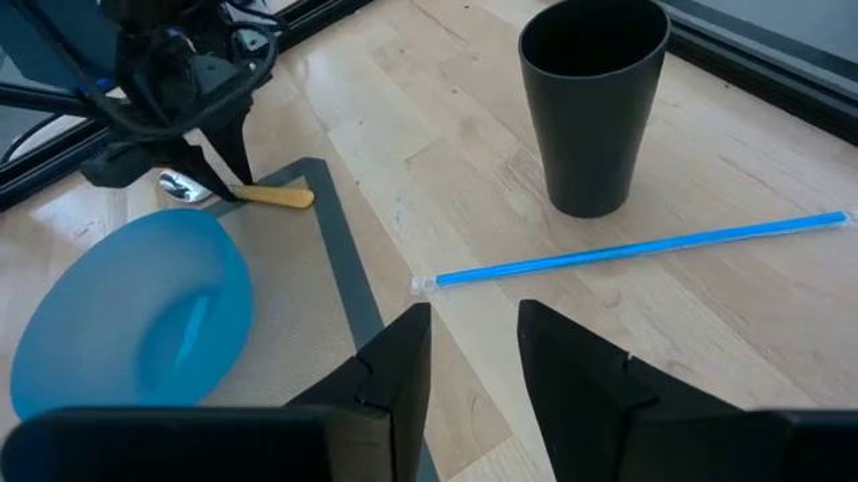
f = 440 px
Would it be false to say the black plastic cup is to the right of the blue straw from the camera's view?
Yes
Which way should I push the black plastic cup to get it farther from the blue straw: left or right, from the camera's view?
Left
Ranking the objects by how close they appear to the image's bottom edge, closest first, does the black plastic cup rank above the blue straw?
No
